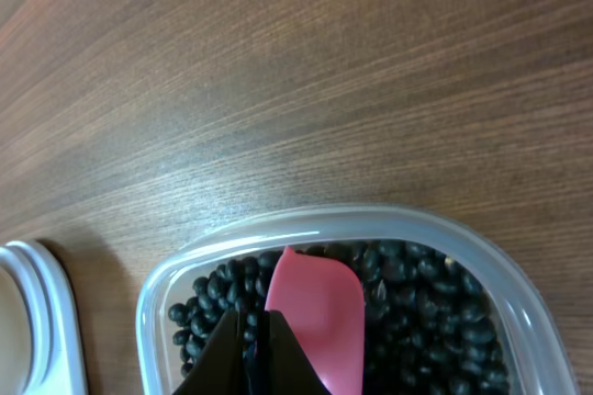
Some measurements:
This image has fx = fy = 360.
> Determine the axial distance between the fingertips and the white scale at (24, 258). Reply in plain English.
The forward offset of the white scale at (24, 258) from the gripper's fingertips along the approach axis is 198 mm.
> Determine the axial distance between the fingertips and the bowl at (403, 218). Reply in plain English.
The forward offset of the bowl at (403, 218) from the gripper's fingertips along the approach axis is 27 mm.
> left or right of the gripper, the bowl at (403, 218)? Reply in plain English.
For alignment with the bowl at (403, 218), the direction of travel is right.
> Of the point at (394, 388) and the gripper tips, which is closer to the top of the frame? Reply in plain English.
The gripper tips are closer to the top edge than the point at (394, 388).
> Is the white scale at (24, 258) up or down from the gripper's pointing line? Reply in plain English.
In the gripper frame, the vertical direction toward the white scale at (24, 258) is down.
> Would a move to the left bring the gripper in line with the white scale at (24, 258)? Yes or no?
yes
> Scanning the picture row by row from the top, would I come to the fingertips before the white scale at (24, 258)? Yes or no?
No.
